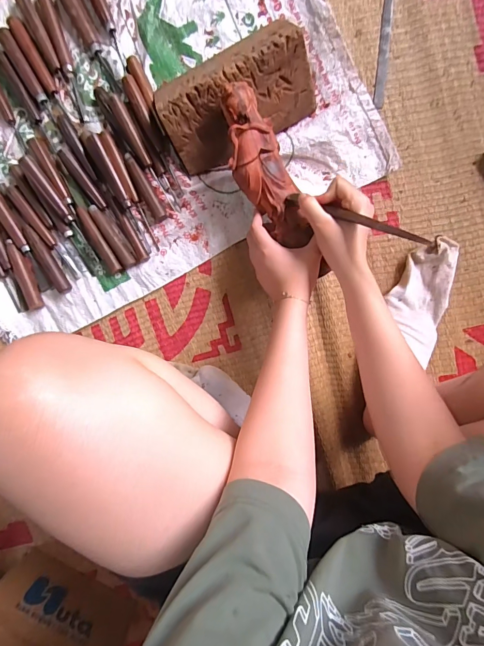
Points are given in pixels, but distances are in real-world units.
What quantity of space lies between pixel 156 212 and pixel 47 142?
0.668 ft

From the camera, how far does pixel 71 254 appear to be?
57.7 cm

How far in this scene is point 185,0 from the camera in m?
0.502

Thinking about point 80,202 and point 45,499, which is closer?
point 45,499

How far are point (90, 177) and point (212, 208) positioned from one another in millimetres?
193

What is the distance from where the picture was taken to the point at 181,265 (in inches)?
22.23

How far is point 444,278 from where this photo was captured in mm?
513

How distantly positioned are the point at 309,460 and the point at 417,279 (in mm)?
339

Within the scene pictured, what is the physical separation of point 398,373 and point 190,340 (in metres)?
0.334

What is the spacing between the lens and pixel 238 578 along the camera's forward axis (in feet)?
0.746

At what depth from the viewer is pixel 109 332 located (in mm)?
593

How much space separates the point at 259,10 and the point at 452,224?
410 mm

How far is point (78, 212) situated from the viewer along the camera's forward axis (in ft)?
1.828

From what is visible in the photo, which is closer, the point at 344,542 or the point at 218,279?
the point at 344,542

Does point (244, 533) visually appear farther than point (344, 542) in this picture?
No

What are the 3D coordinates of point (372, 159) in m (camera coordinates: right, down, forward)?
(0.189, -0.237, 0.514)

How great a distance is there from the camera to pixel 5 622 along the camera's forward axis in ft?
1.698

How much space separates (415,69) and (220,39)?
27.9cm

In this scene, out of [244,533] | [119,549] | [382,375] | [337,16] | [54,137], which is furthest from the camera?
[54,137]

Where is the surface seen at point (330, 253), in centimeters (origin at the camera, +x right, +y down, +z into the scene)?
(10.2, -7.9, 41.0)

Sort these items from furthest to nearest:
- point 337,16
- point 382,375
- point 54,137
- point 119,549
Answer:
point 54,137 > point 337,16 > point 382,375 > point 119,549

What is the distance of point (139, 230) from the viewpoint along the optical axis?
558 millimetres

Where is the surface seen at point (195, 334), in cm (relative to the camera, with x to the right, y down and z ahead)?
(-7.5, 1.9, 58.1)
